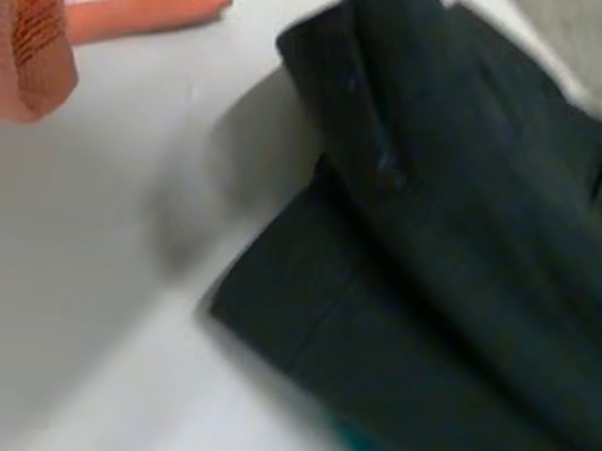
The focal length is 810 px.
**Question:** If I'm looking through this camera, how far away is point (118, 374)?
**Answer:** 25.1 centimetres.

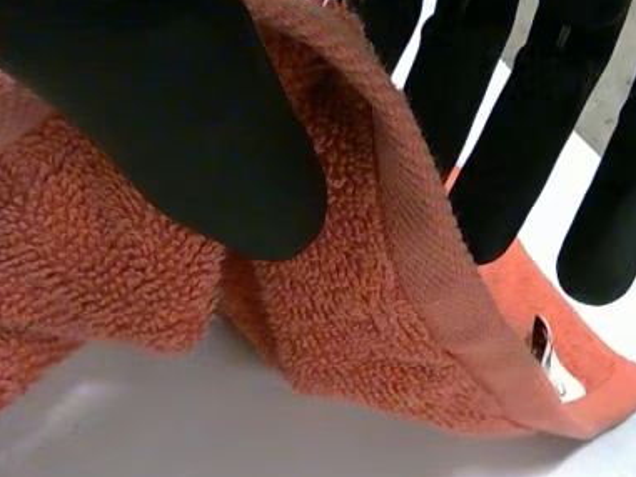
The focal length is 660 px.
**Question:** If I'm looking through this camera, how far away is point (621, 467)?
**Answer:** 22.0 centimetres.

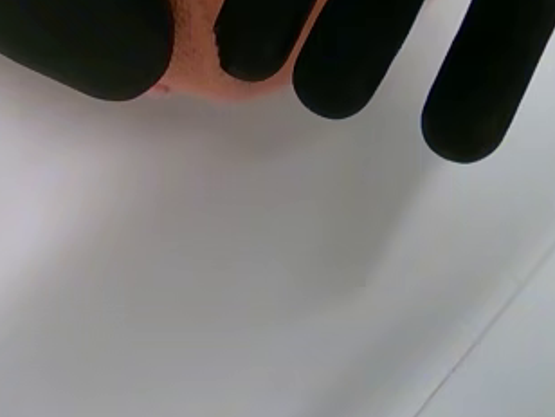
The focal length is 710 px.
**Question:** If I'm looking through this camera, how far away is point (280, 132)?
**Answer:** 23.4 centimetres.

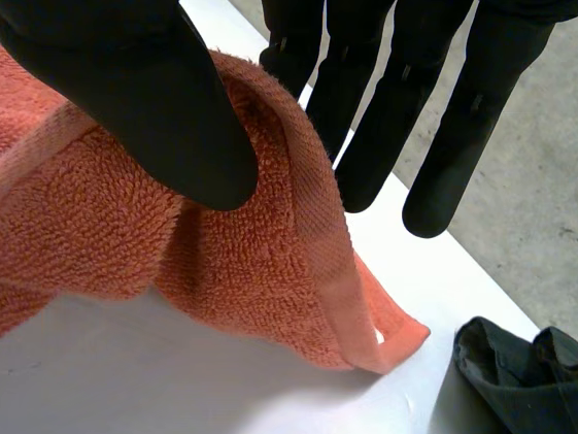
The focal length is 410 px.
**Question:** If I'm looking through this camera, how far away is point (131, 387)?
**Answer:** 14.1 centimetres.

